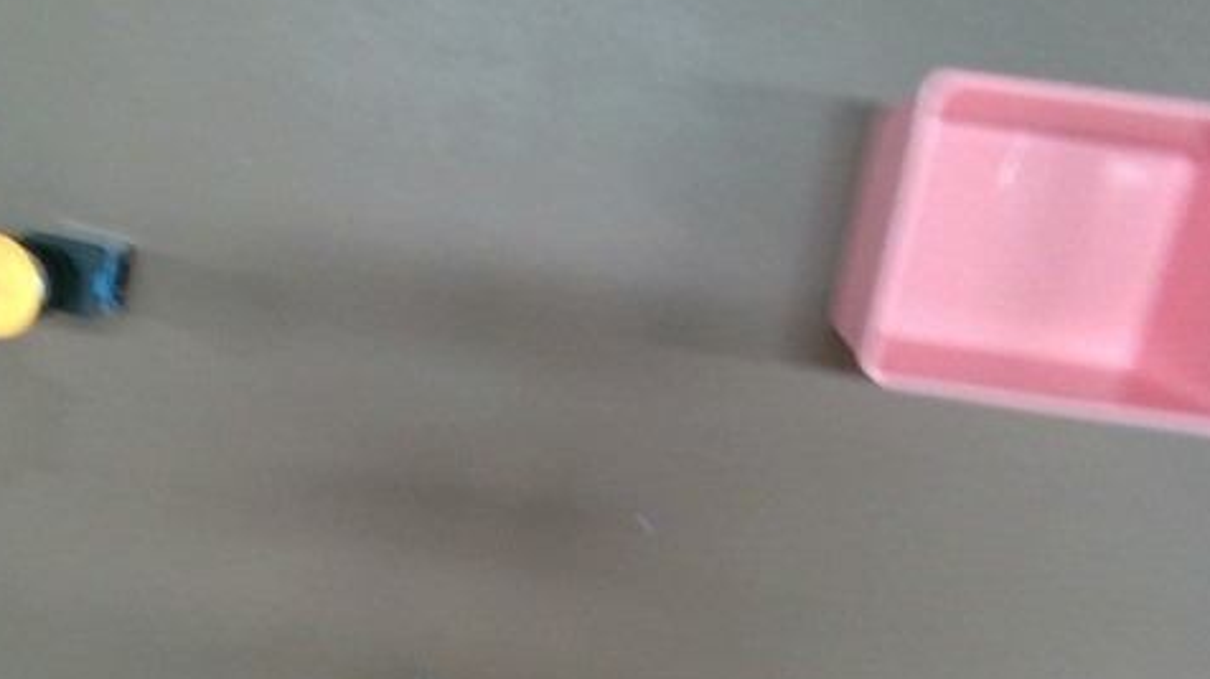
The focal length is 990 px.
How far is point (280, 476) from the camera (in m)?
0.46
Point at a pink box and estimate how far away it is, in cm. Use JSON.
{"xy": [1056, 253], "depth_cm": 40.9}
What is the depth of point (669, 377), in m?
0.43
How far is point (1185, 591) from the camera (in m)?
0.44
